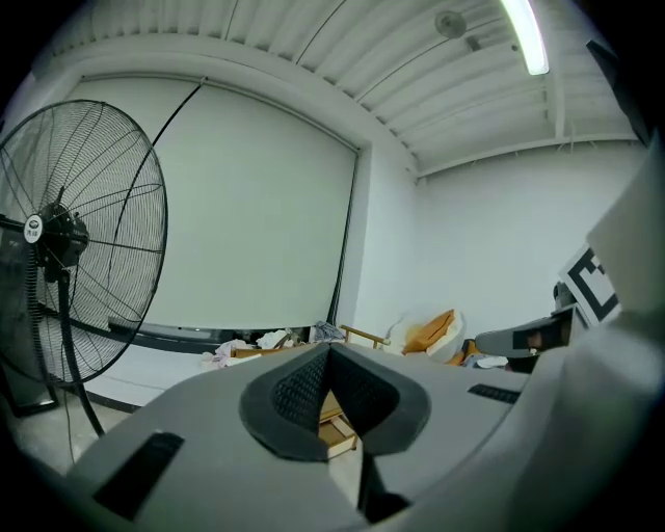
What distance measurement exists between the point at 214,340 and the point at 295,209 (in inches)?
47.33

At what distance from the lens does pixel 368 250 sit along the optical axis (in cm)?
128.6

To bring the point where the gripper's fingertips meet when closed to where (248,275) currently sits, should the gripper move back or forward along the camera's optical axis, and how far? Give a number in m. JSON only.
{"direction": "forward", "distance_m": 0.877}

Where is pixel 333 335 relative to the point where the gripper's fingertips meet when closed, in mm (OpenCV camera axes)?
(34, 472, 1040)

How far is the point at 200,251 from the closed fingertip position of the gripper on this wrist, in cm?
105.3

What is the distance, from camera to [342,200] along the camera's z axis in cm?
143.1

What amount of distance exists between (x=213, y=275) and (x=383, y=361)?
1070mm

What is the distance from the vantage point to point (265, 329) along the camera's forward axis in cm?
114.0

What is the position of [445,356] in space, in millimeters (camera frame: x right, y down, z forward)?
(869, 665, 902)

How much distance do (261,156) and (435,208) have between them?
2014 millimetres

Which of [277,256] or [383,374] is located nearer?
[383,374]

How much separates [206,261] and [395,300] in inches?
66.12

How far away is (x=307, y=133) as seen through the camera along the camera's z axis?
3.841 feet

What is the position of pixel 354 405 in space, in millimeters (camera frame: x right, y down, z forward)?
(16, 83, 75)

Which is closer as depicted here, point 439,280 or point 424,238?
point 439,280

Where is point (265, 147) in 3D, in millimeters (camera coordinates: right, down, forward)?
(-476, -925, 983)

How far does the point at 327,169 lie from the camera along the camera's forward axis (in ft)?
4.331

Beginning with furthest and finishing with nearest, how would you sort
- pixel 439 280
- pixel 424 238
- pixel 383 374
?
pixel 424 238, pixel 439 280, pixel 383 374

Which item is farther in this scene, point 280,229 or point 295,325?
point 295,325

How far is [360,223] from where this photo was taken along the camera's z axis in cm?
134.8

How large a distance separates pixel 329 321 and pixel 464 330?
3.952 ft

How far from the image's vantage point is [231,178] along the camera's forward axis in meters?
0.873

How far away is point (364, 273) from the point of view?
1.258 m

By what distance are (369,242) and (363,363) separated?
1.290 metres

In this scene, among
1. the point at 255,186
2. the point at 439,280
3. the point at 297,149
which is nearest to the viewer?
the point at 255,186

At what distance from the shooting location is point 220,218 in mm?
861

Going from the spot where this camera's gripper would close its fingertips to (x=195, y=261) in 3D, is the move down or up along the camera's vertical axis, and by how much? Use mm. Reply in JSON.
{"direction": "up", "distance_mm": 89}
